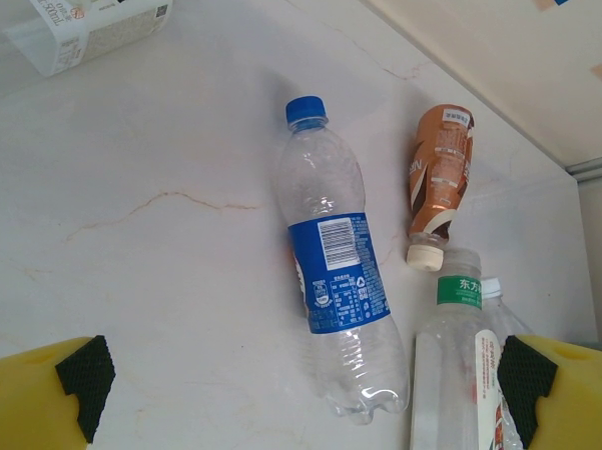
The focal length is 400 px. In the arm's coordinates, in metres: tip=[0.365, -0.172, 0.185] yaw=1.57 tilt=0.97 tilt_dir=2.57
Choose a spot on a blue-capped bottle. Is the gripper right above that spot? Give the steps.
Blue-capped bottle: at (359, 352)
Going straight down, the gripper lands at: (120, 347)
Offset right in the picture ≈ 0.138 m
Offset up in the picture ≈ -0.005 m
Picture right, in the arm's axes = (cos(yaw), sin(yaw)) = (cos(1.57), sin(1.57)) = (0.001, 1.000)
Picture up, in the arm's axes = (-sin(yaw), cos(yaw)) = (-1.000, 0.001)
Move = offset right · picture right + offset up · picture up = 0.138 · (0.001, 1.000) + (-0.005) · (-1.000, 0.001) = (0.005, 0.138) m
Target = tip + move = (0.365, -0.172) + (0.005, 0.138) = (0.370, -0.034) m
Length of the move = √(0.005² + 0.138²) = 0.138 m
Lined up (within 0.02 m)? 0.138 ≥ 0.02, so no
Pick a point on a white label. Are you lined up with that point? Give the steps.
White label: at (93, 10)
Going straight down, the gripper lands at: (120, 347)
Offset right in the picture ≈ -0.048 m
Offset up in the picture ≈ 0.169 m
Picture right, in the arm's axes = (cos(yaw), sin(yaw)) = (cos(1.57), sin(1.57)) = (0.001, 1.000)
Picture up, in the arm's axes = (-sin(yaw), cos(yaw)) = (-1.000, 0.001)
Move = offset right · picture right + offset up · picture up = -0.048 · (0.001, 1.000) + 0.169 · (-1.000, 0.001) = (-0.169, -0.048) m
Target = tip + move = (0.365, -0.172) + (-0.169, -0.048) = (0.196, -0.220) m
Length of the move = √((-0.169)² + (-0.048)²) = 0.176 m
Lined up (within 0.02 m)? 0.176 ≥ 0.02, so no
